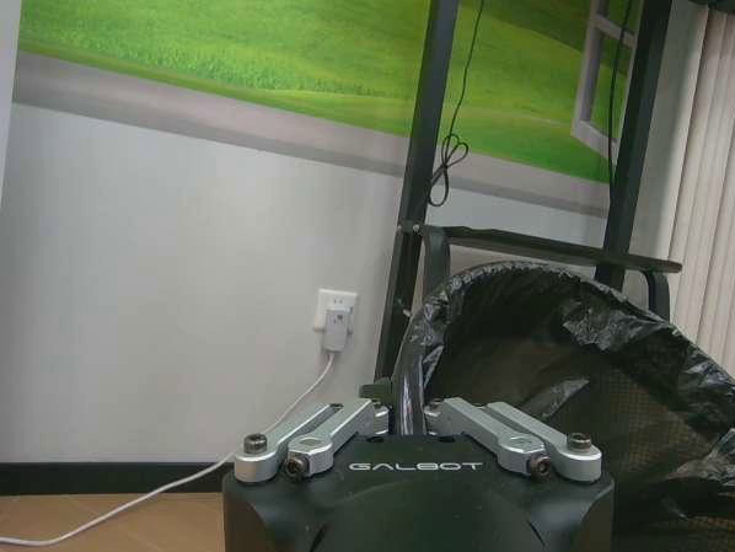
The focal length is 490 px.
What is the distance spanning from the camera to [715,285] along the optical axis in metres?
1.129

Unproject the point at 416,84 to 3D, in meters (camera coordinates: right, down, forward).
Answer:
(0.103, -0.405, 1.019)

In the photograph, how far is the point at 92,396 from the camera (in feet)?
2.927

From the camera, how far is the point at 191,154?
90.4 cm

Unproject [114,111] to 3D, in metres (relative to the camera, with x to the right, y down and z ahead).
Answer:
(-0.448, -0.292, 0.860)

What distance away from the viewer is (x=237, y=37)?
909 millimetres

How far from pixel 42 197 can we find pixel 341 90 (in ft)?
1.900

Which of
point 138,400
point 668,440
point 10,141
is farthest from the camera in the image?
point 138,400

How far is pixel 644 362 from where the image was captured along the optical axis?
27.3 centimetres

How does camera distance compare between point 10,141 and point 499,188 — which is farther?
point 499,188

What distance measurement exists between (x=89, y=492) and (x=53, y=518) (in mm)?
81

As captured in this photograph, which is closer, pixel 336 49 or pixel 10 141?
pixel 10 141

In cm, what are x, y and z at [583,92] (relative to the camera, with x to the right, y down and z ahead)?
(51.7, -43.9, 114.5)

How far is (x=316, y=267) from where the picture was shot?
99.4 cm

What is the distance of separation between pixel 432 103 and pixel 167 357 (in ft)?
2.264

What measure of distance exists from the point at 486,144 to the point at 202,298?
693 mm

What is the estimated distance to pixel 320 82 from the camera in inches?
37.84

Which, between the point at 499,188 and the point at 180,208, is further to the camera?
the point at 499,188

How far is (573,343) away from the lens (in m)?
0.278

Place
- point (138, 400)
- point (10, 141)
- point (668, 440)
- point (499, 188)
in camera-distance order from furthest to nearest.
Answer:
1. point (499, 188)
2. point (138, 400)
3. point (10, 141)
4. point (668, 440)

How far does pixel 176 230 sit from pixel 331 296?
325mm

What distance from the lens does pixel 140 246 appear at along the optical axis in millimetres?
894

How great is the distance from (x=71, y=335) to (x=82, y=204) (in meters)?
0.236
